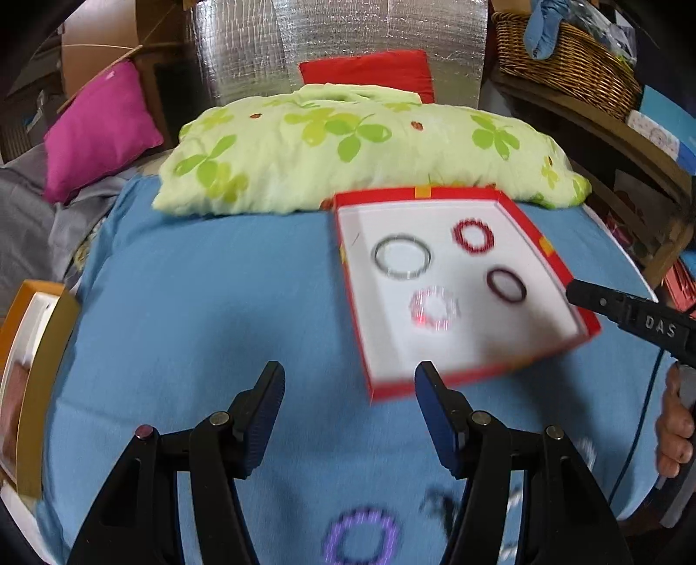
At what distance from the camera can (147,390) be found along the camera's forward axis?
20.5 cm

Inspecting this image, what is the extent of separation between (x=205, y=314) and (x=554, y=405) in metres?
0.366

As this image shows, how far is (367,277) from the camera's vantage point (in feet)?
0.900

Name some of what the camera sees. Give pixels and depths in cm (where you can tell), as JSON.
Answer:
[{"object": "magenta cushion", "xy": [100, 130]}, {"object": "thin silver metal bangle", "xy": [402, 256]}, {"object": "dark red beaded bracelet", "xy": [473, 234]}, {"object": "pink beaded bracelet", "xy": [435, 310]}, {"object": "red cushion", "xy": [370, 73], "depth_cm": 60.5}, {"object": "blue bedspread", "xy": [195, 313], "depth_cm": 26.4}]

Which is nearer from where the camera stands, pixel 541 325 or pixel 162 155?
pixel 541 325

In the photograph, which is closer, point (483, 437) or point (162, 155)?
point (483, 437)

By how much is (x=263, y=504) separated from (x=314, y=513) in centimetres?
4.0

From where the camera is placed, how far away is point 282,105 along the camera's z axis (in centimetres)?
36.3

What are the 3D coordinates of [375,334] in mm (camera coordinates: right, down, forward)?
(24, 32, 233)

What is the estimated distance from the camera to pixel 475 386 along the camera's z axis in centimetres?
19.9

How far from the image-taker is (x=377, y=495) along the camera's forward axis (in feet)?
0.505

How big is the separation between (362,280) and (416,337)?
0.268 ft

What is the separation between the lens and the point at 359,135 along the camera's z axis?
30.9 centimetres

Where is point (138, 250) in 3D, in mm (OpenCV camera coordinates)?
(-363, -84, 353)

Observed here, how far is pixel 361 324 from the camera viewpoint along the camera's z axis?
240mm

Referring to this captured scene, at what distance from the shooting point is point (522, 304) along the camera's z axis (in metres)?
0.245

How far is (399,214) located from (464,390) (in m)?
0.239

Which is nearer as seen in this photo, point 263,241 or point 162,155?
point 263,241
